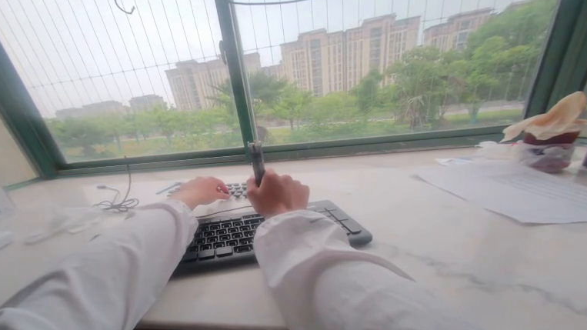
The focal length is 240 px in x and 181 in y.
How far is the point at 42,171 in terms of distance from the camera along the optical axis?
0.91 metres

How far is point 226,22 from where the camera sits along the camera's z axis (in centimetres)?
73.4

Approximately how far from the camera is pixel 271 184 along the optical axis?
1.153 feet

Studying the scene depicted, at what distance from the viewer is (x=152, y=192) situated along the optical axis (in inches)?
24.97

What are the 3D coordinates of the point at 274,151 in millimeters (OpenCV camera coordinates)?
(-79, -66, 939)

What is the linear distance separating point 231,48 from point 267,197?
686mm

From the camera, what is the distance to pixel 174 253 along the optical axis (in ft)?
0.84

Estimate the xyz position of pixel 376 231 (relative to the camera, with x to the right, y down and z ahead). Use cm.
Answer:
(11.7, 12.9, 36.0)

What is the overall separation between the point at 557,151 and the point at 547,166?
1.80 inches

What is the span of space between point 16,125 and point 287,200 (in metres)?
1.25

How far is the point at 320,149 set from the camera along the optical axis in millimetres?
928

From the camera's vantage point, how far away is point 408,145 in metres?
0.89

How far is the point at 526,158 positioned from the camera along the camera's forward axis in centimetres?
63.5

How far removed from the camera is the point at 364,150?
3.012 ft

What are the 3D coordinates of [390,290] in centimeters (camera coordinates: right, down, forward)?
(7.3, 12.7, 18.5)

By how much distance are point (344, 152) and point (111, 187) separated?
849mm
